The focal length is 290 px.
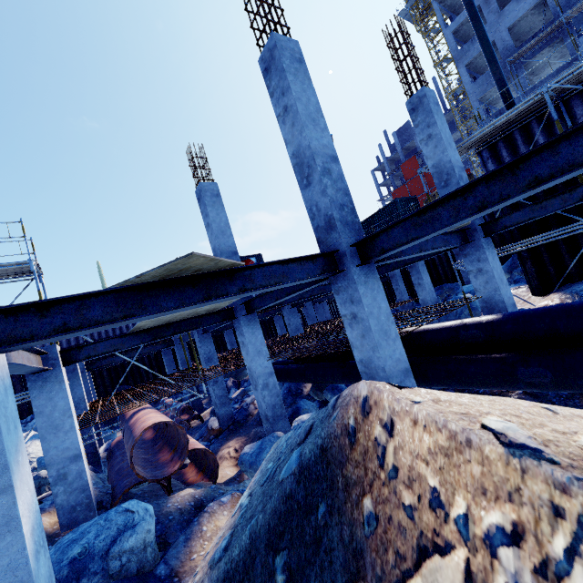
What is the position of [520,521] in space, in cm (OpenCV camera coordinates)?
(55, 55, 70)

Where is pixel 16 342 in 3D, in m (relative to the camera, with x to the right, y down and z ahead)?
(-2.56, 0.47, 2.71)

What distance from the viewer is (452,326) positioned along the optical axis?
6227 millimetres

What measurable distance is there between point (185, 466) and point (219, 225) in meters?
8.07

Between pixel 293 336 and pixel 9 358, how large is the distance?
1193 cm

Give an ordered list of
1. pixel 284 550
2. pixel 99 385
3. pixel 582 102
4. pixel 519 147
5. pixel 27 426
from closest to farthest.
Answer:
pixel 284 550 < pixel 582 102 < pixel 519 147 < pixel 27 426 < pixel 99 385

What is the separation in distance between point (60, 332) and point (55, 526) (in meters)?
6.18

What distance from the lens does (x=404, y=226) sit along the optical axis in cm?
425

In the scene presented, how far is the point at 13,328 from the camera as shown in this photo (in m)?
2.72

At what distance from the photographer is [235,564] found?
3.95ft

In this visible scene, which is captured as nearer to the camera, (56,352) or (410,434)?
(410,434)

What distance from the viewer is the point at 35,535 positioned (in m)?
2.49

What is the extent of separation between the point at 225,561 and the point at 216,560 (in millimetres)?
86

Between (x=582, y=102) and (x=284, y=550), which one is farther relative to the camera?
(x=582, y=102)

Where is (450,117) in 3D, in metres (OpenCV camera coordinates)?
(30.98, -33.82, 56.81)

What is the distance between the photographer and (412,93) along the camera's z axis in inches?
332

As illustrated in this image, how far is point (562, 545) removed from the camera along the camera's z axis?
0.64 m

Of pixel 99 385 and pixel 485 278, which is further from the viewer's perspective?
pixel 99 385

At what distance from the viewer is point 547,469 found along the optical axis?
0.70 metres

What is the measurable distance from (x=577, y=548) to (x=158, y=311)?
134 inches

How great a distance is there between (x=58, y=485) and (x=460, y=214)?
883 cm

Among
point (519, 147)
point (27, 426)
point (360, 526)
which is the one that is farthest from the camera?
point (27, 426)

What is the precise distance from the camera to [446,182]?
810cm
